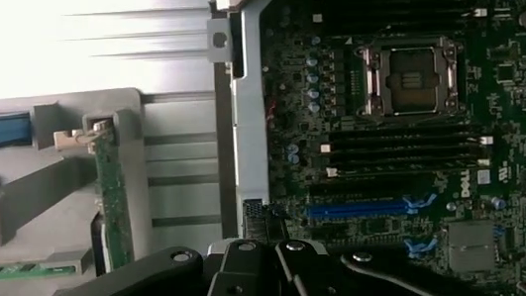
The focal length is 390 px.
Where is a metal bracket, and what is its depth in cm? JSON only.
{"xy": [219, 28], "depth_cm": 21.8}
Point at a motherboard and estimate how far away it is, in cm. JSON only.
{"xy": [412, 116], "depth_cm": 35.7}
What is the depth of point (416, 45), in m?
0.357
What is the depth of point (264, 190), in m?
0.207
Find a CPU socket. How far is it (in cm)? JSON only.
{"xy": [410, 72], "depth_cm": 35.6}
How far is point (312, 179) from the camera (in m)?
0.358
